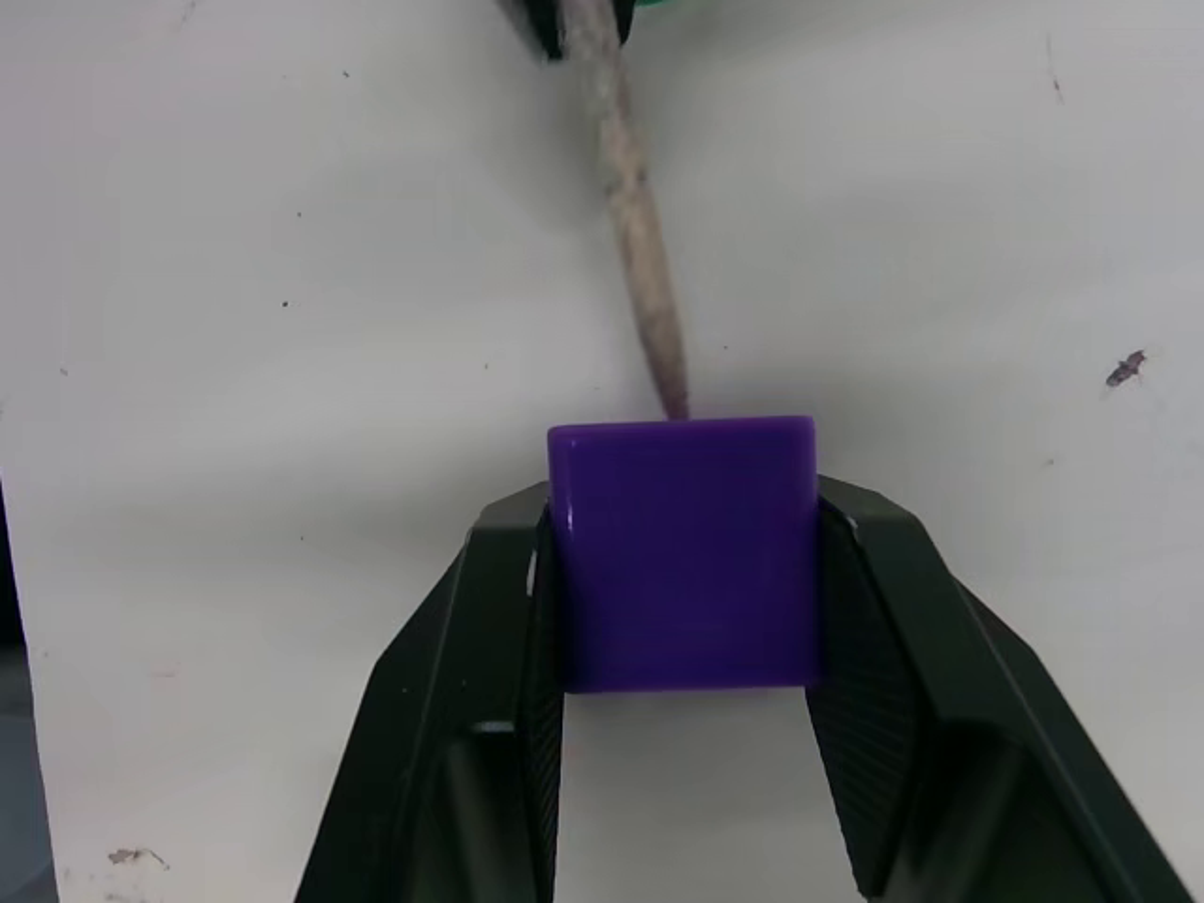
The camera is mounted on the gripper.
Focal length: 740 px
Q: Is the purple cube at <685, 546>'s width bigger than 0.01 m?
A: Yes.
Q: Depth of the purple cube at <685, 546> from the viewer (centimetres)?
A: 7.8 cm.
